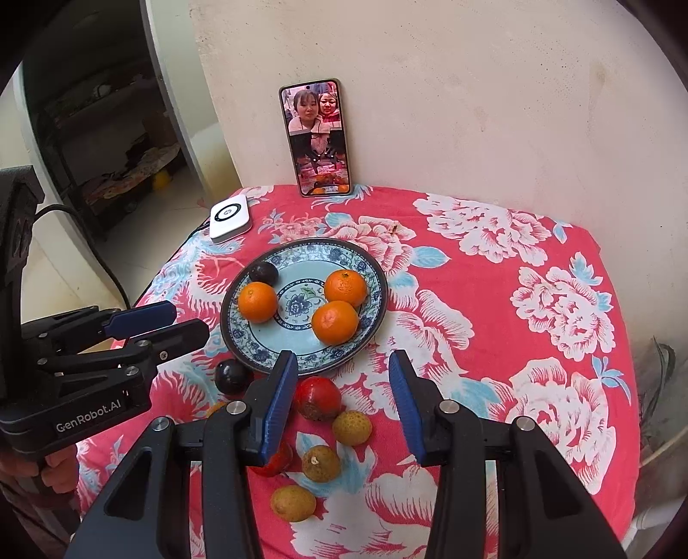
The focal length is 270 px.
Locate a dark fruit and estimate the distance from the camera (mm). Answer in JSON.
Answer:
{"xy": [263, 272], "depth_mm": 237}

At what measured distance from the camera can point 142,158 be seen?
2.09 meters

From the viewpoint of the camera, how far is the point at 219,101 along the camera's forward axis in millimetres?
293

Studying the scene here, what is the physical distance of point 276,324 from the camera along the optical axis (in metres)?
0.22

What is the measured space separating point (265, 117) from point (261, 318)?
0.934ft

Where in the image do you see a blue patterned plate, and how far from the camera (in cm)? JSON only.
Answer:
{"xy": [370, 262], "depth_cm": 23.9}

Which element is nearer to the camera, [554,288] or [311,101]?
[554,288]

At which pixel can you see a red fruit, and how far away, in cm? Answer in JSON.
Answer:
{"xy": [317, 398], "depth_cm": 14.9}

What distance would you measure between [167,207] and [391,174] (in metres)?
2.17

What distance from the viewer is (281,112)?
29.3 centimetres

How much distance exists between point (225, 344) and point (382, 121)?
0.964 ft

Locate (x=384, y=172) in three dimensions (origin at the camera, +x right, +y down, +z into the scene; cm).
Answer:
(5.2, -15.4, 32.3)

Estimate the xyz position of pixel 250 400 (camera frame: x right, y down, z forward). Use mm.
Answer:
(-32, 38, 81)

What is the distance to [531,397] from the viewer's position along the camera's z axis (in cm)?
14.8

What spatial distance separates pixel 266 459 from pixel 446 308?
18.8 centimetres

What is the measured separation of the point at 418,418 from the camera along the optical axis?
7.5cm

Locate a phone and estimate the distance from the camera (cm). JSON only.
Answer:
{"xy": [317, 136], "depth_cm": 29.3}

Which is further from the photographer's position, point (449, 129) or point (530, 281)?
point (449, 129)

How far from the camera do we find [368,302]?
0.22 meters

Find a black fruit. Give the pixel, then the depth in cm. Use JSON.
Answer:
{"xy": [233, 375], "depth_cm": 17.4}

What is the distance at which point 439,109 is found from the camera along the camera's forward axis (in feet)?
0.77

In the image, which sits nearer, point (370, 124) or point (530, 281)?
point (530, 281)
